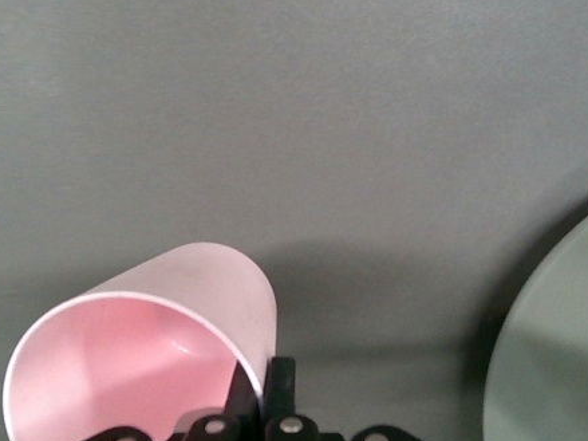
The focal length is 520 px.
The distance between the lens and the pink cup @ (x=145, y=351) is 209 millimetres.
The depth of the point at (x=202, y=303) is 149 millimetres.
In this image, the depth of the point at (x=176, y=227) is roughly 263 millimetres.
